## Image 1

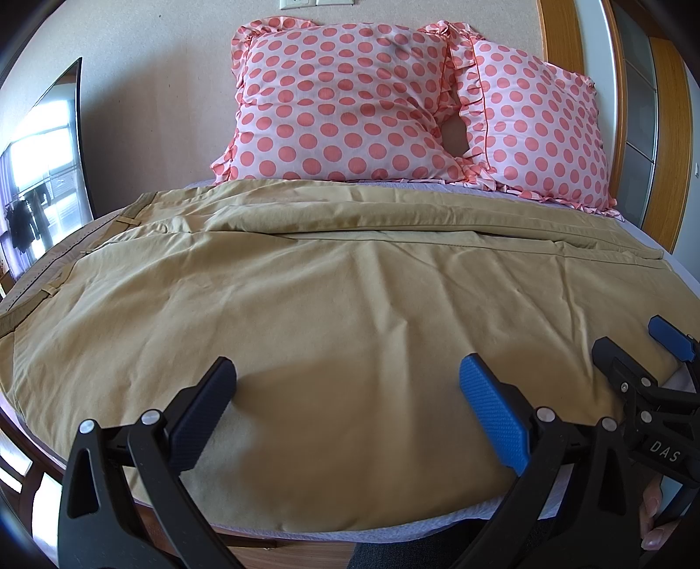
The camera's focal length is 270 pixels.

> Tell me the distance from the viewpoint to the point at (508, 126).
around 37.9 centimetres
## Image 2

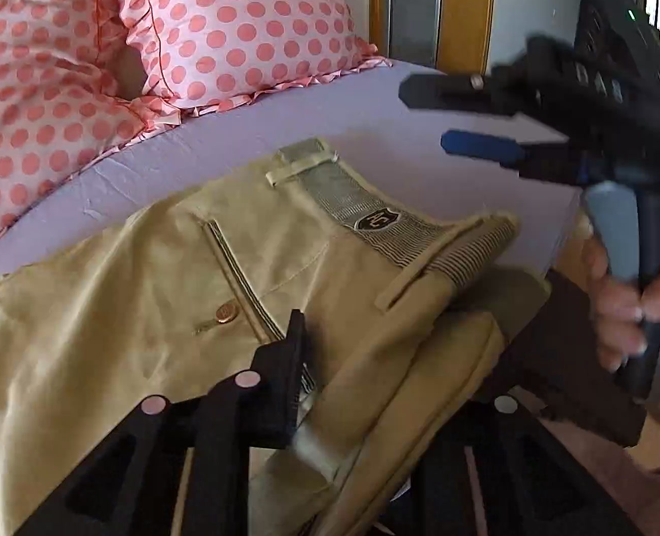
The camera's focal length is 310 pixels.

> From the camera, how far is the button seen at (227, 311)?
around 14.4 centimetres
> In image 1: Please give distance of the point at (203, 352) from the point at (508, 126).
around 56.7 centimetres
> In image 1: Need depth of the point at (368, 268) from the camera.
around 18.6 centimetres
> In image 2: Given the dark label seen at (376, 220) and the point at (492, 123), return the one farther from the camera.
the point at (492, 123)
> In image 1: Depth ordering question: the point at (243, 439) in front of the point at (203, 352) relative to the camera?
yes
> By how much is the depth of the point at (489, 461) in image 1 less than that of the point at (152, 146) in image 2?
24.2 centimetres
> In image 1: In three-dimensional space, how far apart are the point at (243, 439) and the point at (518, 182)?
around 53.0 centimetres
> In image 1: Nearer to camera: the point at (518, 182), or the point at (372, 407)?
the point at (372, 407)
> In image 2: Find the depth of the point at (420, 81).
around 11.3 centimetres
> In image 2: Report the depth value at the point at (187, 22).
around 29.5 centimetres
